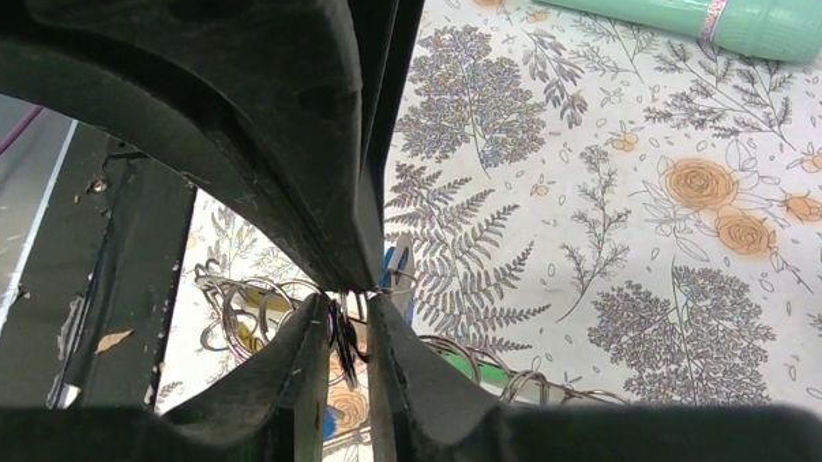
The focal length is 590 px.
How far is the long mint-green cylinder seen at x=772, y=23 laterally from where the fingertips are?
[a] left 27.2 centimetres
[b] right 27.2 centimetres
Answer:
[b]
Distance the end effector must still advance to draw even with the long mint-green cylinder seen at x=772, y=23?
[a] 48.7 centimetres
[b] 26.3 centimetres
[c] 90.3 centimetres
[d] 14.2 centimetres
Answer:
[b]
